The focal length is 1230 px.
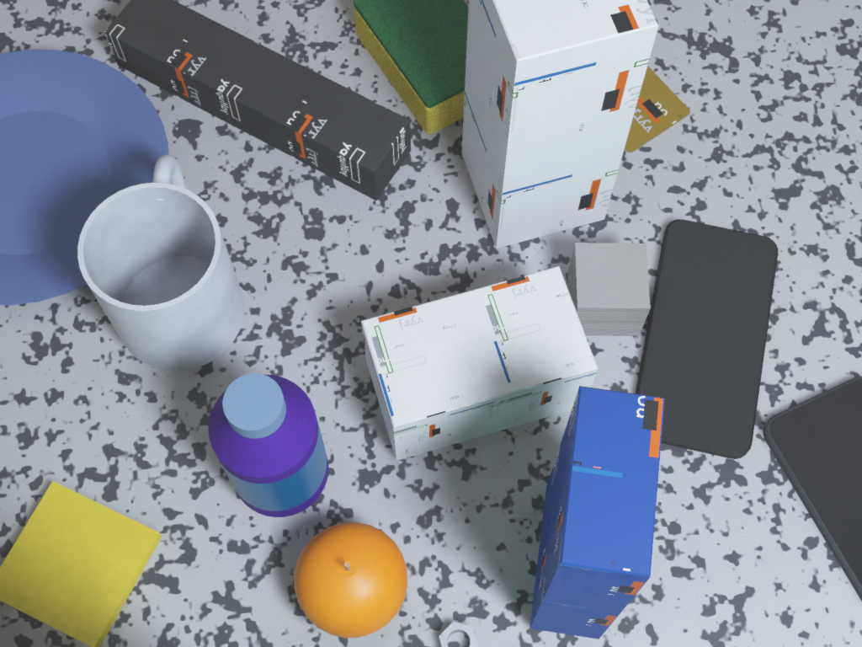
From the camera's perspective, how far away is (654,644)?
0.680 meters

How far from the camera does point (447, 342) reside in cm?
68.0

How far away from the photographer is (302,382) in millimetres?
740

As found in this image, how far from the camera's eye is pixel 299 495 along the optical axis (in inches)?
26.78

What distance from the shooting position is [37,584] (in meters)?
0.684

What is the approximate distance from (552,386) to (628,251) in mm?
104

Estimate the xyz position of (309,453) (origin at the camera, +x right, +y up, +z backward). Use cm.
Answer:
(-6.4, -6.8, -64.1)

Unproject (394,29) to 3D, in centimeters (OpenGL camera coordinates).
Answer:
(-2.4, 19.0, -79.4)

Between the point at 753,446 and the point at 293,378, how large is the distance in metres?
0.277

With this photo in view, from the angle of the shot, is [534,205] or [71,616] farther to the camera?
[534,205]

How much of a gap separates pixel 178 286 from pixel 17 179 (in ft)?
0.437

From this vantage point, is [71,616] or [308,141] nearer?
[71,616]

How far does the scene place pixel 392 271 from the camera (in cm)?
76.9

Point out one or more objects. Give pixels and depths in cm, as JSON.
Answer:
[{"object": "box", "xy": [598, 513], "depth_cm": 53.1}]

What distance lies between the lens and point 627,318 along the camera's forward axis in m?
0.727

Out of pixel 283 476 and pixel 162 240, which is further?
pixel 162 240

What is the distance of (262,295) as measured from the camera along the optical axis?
2.502 feet

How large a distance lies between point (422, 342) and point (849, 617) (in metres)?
0.284
